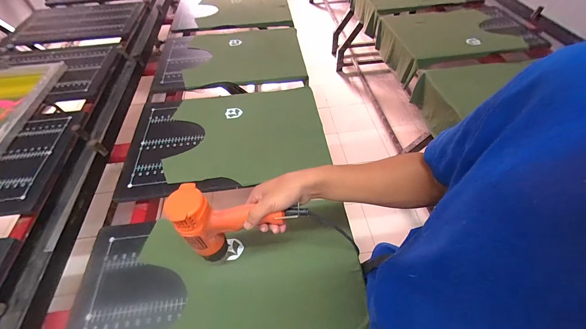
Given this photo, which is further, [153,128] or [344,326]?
[153,128]

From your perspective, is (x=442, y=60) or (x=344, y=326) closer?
(x=344, y=326)

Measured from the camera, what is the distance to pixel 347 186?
433 millimetres

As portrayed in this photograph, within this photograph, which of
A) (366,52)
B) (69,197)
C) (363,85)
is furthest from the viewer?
(366,52)

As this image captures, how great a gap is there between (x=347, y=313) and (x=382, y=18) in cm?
127.8

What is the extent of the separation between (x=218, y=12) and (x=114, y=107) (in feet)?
2.621

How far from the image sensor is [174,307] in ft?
1.743

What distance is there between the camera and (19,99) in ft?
3.045

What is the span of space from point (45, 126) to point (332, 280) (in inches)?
38.67

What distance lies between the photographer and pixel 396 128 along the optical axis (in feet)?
6.242

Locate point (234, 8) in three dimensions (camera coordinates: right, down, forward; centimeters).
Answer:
(-30.6, -82.1, 138.9)

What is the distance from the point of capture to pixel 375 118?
1.939m

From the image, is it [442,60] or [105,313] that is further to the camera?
[442,60]

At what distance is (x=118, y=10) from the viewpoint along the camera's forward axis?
1351 mm

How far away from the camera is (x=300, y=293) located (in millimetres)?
561

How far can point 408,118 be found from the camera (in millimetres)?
1951

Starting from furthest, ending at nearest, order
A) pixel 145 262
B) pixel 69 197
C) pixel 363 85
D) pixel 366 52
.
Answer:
pixel 366 52 → pixel 363 85 → pixel 69 197 → pixel 145 262

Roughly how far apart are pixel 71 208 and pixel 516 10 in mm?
1907

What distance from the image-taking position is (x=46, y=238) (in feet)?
2.047

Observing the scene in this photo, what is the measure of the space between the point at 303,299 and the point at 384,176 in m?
0.316

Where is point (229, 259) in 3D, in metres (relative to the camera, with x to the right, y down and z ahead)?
(-0.143, 0.213, 0.592)

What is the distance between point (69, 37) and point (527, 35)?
2.037 metres

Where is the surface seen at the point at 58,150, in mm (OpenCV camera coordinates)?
(-657, -39, 744)
